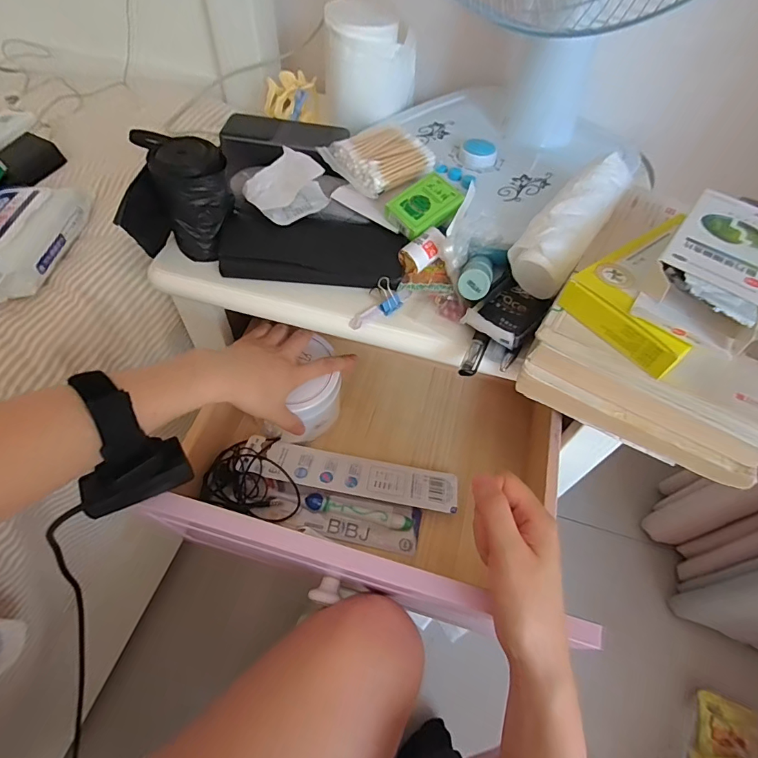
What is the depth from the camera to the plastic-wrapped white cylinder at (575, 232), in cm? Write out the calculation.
Edge pixels: (617, 151), (522, 290)
True size parallel to the image plane ≈ 14.3 cm
Apparent size = √((617 - 522)² + (290 - 151)²) = 168 px
Focal length ≈ 430 px
Depth = focal length × true size / apparent size = 430 × 14.3 / 168 = 36.6 cm
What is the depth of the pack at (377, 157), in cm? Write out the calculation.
Edge pixels: (318, 149), (434, 164)
True size parallel to the image plane ≈ 11.2 cm
Apparent size = √((434 - 318)² + (164 - 149)²) = 117 px
Depth = focal length × true size / apparent size = 430 × 11.2 / 117 = 41.2 cm
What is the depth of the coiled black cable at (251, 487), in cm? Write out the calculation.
Edge pixels: (199, 493), (300, 492)
True size parallel to the image plane ≈ 10.9 cm
Apparent size = √((300 - 199)² + (493 - 492)²) = 101 px
Depth = focal length × true size / apparent size = 430 × 10.9 / 101 = 46.4 cm
